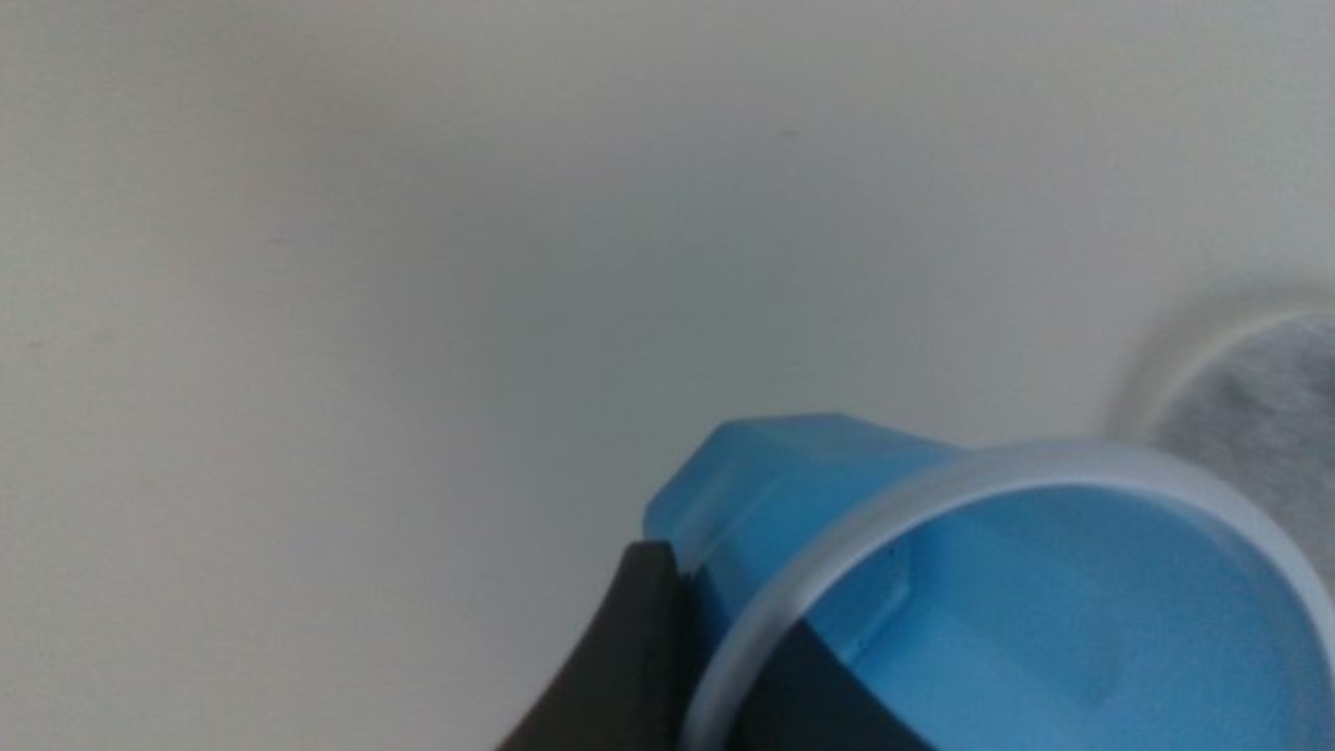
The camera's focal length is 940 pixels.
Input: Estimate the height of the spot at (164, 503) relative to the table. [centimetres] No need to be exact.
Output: 0 centimetres
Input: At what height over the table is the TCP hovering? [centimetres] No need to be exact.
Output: 10 centimetres
